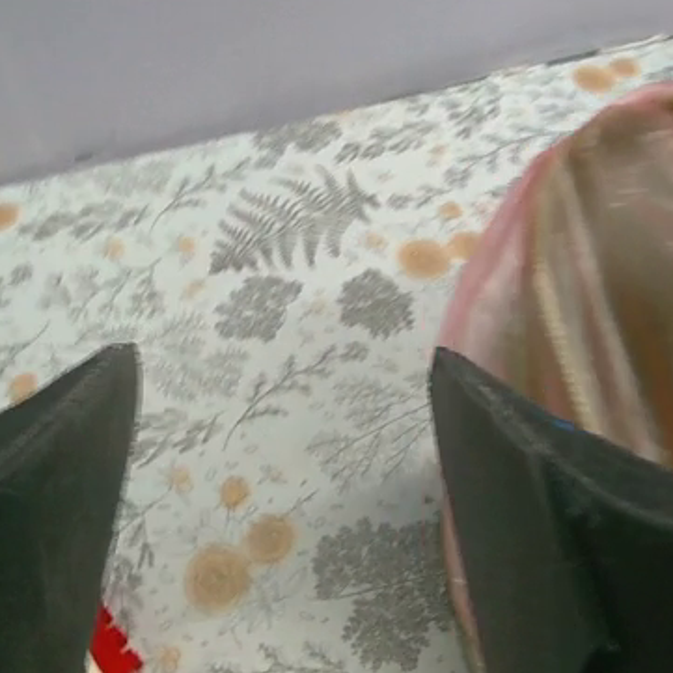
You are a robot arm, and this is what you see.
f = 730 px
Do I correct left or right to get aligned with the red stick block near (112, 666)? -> left
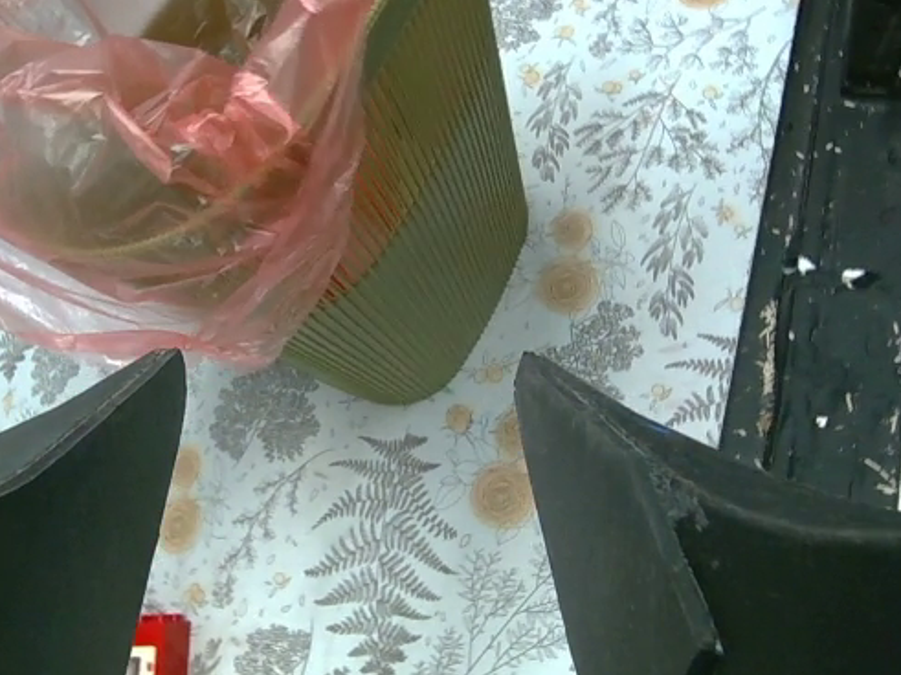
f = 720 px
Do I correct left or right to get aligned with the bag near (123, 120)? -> left
